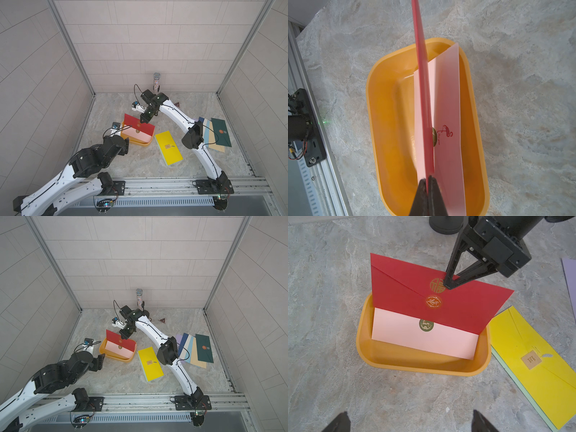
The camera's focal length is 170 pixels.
(1) How far is the fingertip position from the red envelope at 437,295?
Options: 38.1 cm | 62.4 cm | 102.2 cm | 23.3 cm
Solution: 23.3 cm
(2) What's the forward offset of the yellow envelope at 540,362 from the fingertips along the tool axis?
Options: 9.6 cm | 20.6 cm
Solution: 20.6 cm
(3) Right or left: which way to slide the gripper toward the pale green envelope at 531,399?
Options: right | left
Solution: right
